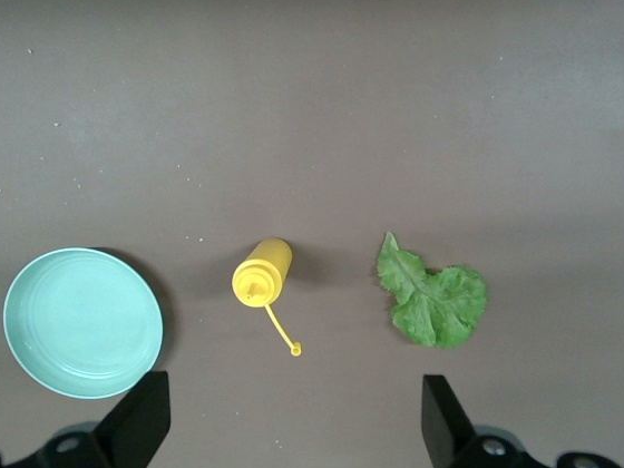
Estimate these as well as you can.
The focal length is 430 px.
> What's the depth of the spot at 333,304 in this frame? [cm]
56.0 cm
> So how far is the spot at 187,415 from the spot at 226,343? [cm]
11.8 cm
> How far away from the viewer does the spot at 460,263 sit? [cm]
54.5 cm
